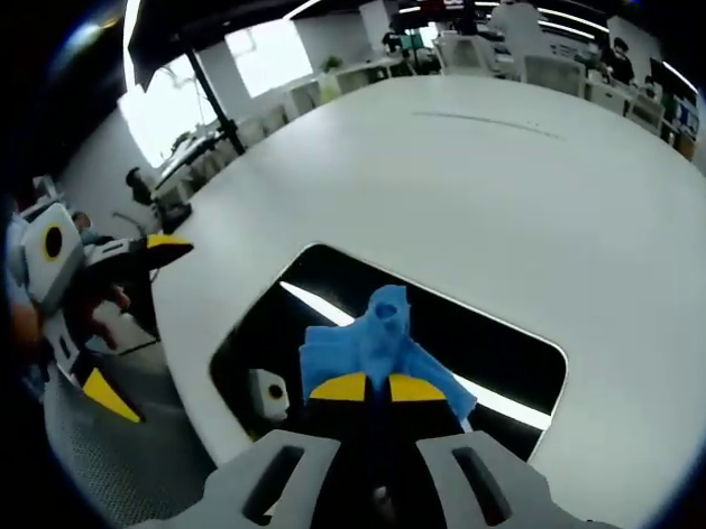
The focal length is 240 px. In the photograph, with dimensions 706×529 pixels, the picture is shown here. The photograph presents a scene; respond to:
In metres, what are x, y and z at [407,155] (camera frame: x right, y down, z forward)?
(0.073, -0.149, 0.291)

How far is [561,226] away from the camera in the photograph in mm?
151

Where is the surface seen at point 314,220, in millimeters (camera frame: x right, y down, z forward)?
(-42, -49, 255)

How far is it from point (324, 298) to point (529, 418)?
0.164 metres

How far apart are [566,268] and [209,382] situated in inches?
12.47

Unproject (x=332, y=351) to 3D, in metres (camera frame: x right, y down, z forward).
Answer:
(-0.012, 0.052, 0.136)

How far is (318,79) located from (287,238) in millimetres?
4208

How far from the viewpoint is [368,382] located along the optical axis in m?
0.097

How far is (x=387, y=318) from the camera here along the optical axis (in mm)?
119

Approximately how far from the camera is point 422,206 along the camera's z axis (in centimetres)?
21.7

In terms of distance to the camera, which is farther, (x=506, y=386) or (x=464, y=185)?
(x=464, y=185)

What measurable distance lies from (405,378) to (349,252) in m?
0.130

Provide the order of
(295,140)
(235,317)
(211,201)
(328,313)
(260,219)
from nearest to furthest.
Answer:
(328,313), (235,317), (260,219), (211,201), (295,140)

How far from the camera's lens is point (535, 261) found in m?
0.143

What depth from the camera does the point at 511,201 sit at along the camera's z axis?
18.8 centimetres

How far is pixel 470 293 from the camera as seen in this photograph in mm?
148

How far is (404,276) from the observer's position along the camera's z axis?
0.175 meters

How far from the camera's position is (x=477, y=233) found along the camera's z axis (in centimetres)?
17.8

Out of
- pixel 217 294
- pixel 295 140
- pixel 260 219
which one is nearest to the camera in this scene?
pixel 217 294

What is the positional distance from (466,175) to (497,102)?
39.3cm

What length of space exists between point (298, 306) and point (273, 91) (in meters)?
4.930

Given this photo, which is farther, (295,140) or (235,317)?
(295,140)

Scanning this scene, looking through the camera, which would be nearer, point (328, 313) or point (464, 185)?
point (328, 313)
